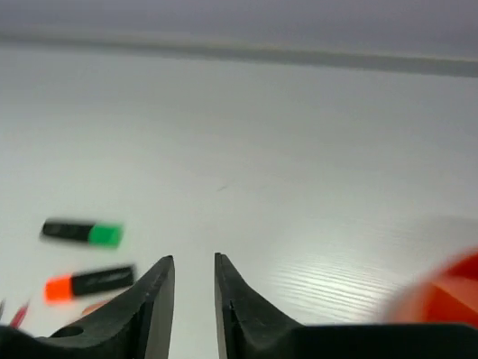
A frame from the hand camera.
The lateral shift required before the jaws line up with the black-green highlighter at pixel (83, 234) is 13.7 centimeters left.
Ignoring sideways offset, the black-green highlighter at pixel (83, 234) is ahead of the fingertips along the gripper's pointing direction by 17.0 centimeters.
